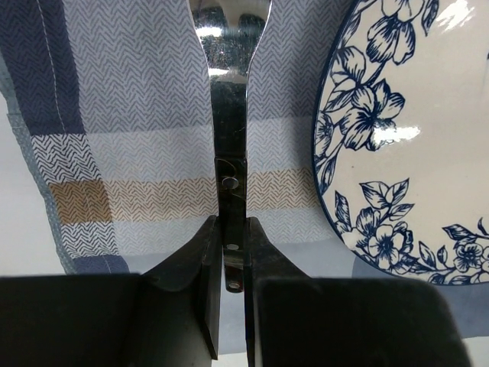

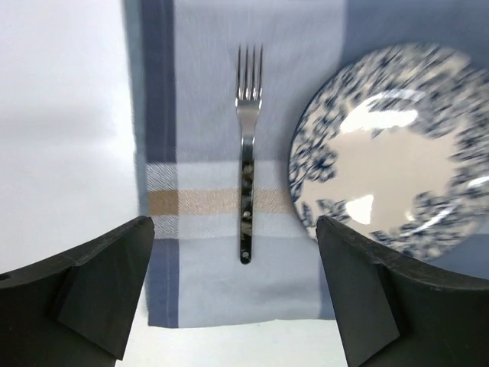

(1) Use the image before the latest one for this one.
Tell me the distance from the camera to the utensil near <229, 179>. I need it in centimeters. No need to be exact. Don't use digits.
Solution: twelve centimetres
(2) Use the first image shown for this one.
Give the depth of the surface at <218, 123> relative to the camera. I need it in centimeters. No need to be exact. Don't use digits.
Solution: ten centimetres
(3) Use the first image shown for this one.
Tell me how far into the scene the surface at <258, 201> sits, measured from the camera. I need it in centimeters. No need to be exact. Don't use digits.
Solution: seventeen centimetres
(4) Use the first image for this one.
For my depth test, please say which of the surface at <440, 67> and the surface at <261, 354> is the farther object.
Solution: the surface at <440, 67>
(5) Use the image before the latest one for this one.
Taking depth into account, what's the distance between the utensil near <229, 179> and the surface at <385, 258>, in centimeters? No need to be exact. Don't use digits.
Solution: twelve centimetres
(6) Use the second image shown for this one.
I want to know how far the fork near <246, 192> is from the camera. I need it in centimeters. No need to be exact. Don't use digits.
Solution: thirty centimetres
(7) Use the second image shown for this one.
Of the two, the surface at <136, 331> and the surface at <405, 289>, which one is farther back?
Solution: the surface at <136, 331>
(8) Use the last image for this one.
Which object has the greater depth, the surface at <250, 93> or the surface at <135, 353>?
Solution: the surface at <135, 353>
